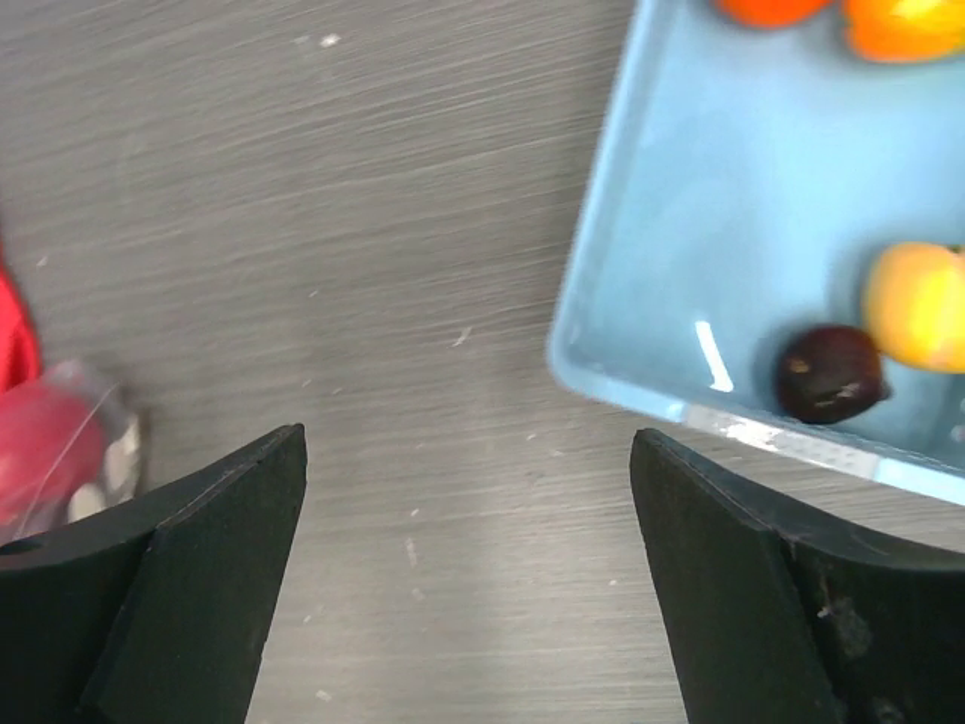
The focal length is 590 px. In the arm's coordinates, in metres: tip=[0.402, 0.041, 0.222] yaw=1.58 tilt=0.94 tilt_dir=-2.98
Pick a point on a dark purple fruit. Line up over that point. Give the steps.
Dark purple fruit: at (830, 373)
Where the gripper would land: (541, 417)
Gap right in the picture ≈ 0.141 m
Gap up in the picture ≈ 0.023 m
Picture right, in the arm's axes = (cos(yaw), sin(yaw)) = (cos(1.58), sin(1.58)) = (-0.009, 1.000)
Picture up, in the arm's axes = (-sin(yaw), cos(yaw)) = (-1.000, -0.009)
Move = gap right · picture right + gap up · picture up = 0.141 · (-0.009, 1.000) + 0.023 · (-1.000, -0.009) = (-0.024, 0.141) m
Target = tip + move = (0.402, 0.041) + (-0.024, 0.141) = (0.378, 0.182) m
Length of the move = √((-0.024)² + 0.141²) = 0.143 m
Lined up before the move (within 0.02 m)? 0.143 ≥ 0.02, so no
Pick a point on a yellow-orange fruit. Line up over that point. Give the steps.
Yellow-orange fruit: at (920, 305)
Where the gripper would land: (541, 417)
Gap right in the picture ≈ 0.176 m
Gap up in the picture ≈ 0.053 m
Picture right, in the arm's axes = (cos(yaw), sin(yaw)) = (cos(1.58), sin(1.58)) = (-0.009, 1.000)
Picture up, in the arm's axes = (-sin(yaw), cos(yaw)) = (-1.000, -0.009)
Move = gap right · picture right + gap up · picture up = 0.176 · (-0.009, 1.000) + 0.053 · (-1.000, -0.009) = (-0.055, 0.176) m
Target = tip + move = (0.402, 0.041) + (-0.055, 0.176) = (0.347, 0.217) m
Length of the move = √((-0.055)² + 0.176²) = 0.184 m
Lined up before the move (within 0.02 m)? 0.184 ≥ 0.02, so no
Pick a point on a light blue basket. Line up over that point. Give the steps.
Light blue basket: at (664, 257)
Where the gripper would land: (541, 417)
Gap right in the picture ≈ 0.071 m
Gap up in the picture ≈ 0.091 m
Picture right, in the arm's axes = (cos(yaw), sin(yaw)) = (cos(1.58), sin(1.58)) = (-0.009, 1.000)
Picture up, in the arm's axes = (-sin(yaw), cos(yaw)) = (-1.000, -0.009)
Move = gap right · picture right + gap up · picture up = 0.071 · (-0.009, 1.000) + 0.091 · (-1.000, -0.009) = (-0.092, 0.070) m
Target = tip + move = (0.402, 0.041) + (-0.092, 0.070) = (0.310, 0.111) m
Length of the move = √((-0.092)² + 0.070²) = 0.116 m
Lined up before the move (within 0.02 m)? 0.116 ≥ 0.02, so no
